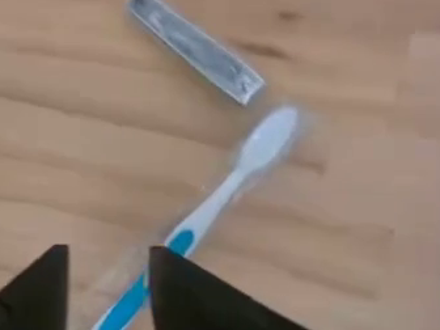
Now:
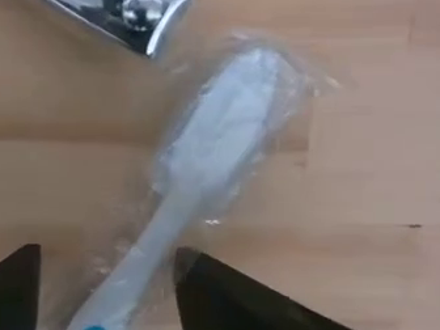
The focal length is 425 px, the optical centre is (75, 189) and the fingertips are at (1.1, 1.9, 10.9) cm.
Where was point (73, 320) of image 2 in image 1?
[177, 226]
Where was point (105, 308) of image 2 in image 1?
[195, 221]
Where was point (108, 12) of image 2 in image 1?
[229, 84]
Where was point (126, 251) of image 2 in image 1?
[210, 194]
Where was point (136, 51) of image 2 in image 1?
[238, 104]
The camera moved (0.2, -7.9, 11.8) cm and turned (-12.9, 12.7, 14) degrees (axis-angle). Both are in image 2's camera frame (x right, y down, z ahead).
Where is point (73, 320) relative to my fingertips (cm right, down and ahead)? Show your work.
Match in image 1: (177, 226)
Lens distortion: small
Without the rotation = (177, 226) rotated by (12.9, -12.7, -14) degrees = (76, 117)
Disparity in y = 117 - 320 = -203 px
Pixels from centre = 117 - 189 = -72 px
Depth = (focal length * move down - pixels from centre * move ahead) / disparity = (425 * (-7.9) - (-72) * 11.8) / (-203) = (-3357.5 - (-849.6)) / (-203) = -2507.9 / (-203) = 12.4 cm
Right of the camera = (x - centre x) * depth / focal length = (73 - 75) * 12.4 / 425 = -0.1 cm
Down from the camera = (y - centre y) * depth / focal length = (320 - 189) * 12.4 / 425 = 3.8 cm
Offset = (right, down, depth) - fingertips = (-0.1, 3.8, 12.4) - (1.1, 1.9, 10.9) = (-1.2, 1.9, 1.5) cm
Between the fingers? no
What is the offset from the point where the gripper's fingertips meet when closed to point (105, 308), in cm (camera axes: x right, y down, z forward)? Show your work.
Match in image 1: (195, 221)
Lens distortion: small
Without the rotation = (195, 221) rotated by (12.9, -12.7, -14) degrees = (92, 108)
Disparity in y = 108 - 308 = -200 px
Pixels from centre = 108 - 189 = -81 px
Depth = (focal length * move down - pixels from centre * move ahead) / disparity = (425 * (-7.9) - (-81) * 11.8) / (-200) = (-3357.5 - (-955.8)) / (-200) = -2401.7 / (-200) = 12.0 cm
Right of the camera = (x - centre x) * depth / focal length = (105 - 75) * 12.0 / 425 = 0.8 cm
Down from the camera = (y - centre y) * depth / focal length = (308 - 189) * 12.0 / 425 = 3.4 cm
Offset = (right, down, depth) - fingertips = (0.8, 3.4, 12.0) - (1.1, 1.9, 10.9) = (-0.3, 1.5, 1.1) cm
Between the fingers? maybe
